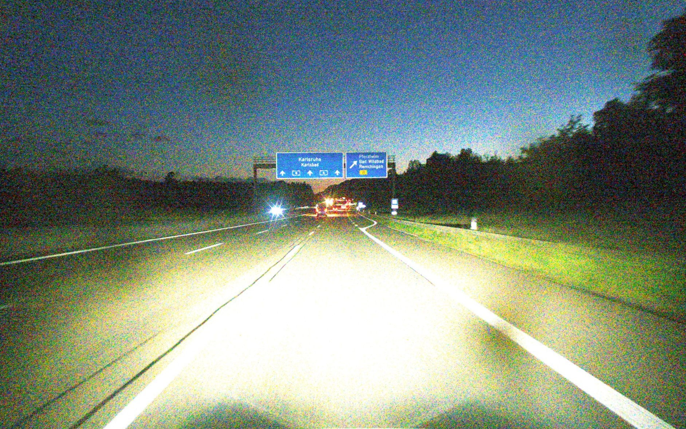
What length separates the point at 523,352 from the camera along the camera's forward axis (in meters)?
6.28

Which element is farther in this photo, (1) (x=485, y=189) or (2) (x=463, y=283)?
(1) (x=485, y=189)

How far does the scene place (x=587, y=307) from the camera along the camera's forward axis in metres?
9.41

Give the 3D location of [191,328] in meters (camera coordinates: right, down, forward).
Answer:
(-1.88, 1.35, 7.33)

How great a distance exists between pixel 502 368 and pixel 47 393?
402cm

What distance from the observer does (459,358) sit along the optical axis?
5.99m

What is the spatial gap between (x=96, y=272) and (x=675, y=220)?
48.6 feet

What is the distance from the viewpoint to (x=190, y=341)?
667 cm

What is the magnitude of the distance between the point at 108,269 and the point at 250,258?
14.3ft

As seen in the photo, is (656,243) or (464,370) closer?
(464,370)

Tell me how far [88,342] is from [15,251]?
534 inches

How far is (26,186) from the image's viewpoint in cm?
6089

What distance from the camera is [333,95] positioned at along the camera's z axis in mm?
79608

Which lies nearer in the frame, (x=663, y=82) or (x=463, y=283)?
(x=463, y=283)

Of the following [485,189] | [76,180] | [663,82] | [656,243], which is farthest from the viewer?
[76,180]

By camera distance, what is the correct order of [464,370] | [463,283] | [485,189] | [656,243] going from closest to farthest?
[464,370]
[463,283]
[656,243]
[485,189]

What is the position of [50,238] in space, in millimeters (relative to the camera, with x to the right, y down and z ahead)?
(-10266, 798, 20711)

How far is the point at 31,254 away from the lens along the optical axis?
60.3 feet

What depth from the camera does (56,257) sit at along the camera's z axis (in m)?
17.3

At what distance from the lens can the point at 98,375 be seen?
17.2 feet

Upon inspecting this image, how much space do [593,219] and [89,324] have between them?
18.2 metres

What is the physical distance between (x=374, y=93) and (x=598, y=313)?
72.7m

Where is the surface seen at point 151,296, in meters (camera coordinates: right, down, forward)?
(-3.23, 1.33, 9.98)
